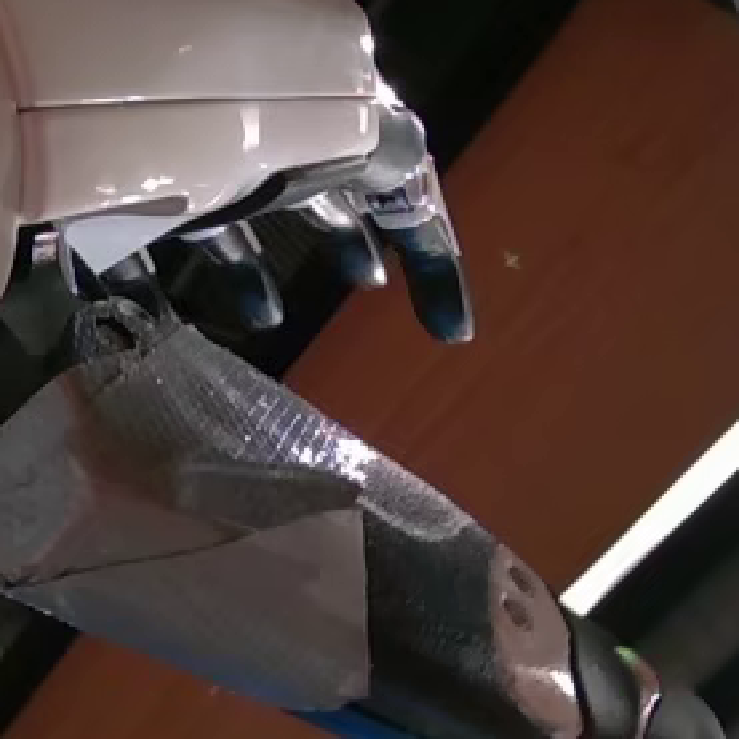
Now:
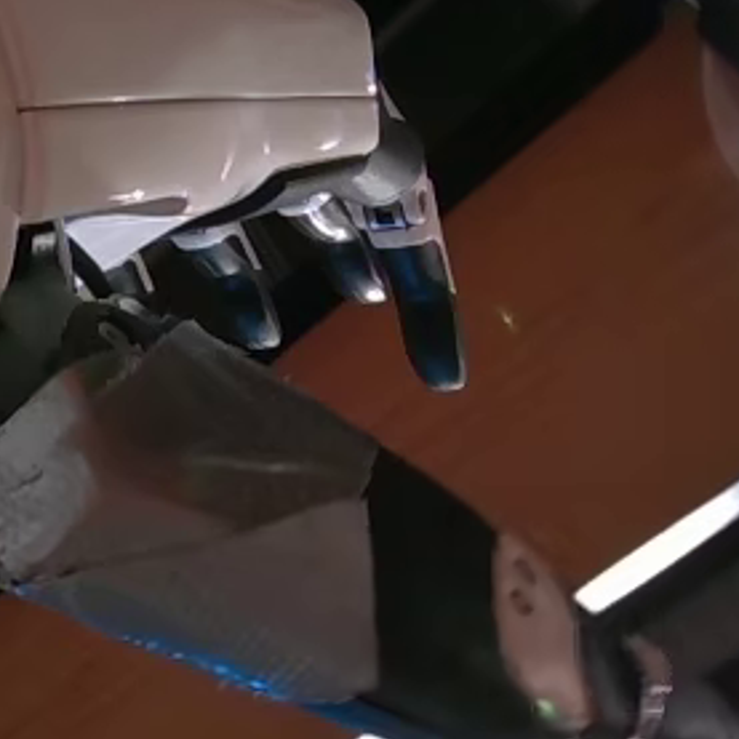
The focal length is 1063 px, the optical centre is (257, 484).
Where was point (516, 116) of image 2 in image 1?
[482, 78]
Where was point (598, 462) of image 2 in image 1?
[622, 407]
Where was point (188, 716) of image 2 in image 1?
[273, 723]
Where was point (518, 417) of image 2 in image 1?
[537, 376]
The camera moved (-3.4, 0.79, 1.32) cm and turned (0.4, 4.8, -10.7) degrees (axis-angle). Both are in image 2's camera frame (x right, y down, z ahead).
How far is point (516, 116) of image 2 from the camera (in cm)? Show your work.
Same point in image 1: (482, 78)
Lens distortion: small
Without the rotation = (482, 78) rotated by (-0.4, -4.8, 10.7) degrees = (459, 133)
Shift in x = 459 - 516 = -57 px
Pixels from centre = 459 - 257 = 202 px
Depth = (focal length · move right - pixels from centre · move ahead) / shift = (1063 · (-3.4) - 202 · 1.32) / (-57) = (-3614.2 - 266.64) / (-57) = -3880.84 / (-57) = 68.1 cm
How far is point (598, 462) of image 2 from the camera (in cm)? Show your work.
Same point in image 1: (622, 407)
Lens distortion: small
Without the rotation = (622, 407) rotated by (-0.4, -4.8, 10.7) degrees = (532, 475)
Shift in x = 532 - 598 = -66 px
Pixels from centre = 532 - 257 = 275 px
Depth = (focal length · move right - pixels from centre · move ahead) / shift = (1063 · (-3.4) - 275 · 1.32) / (-66) = (-3614.2 - 363) / (-66) = -3977.2 / (-66) = 60.3 cm
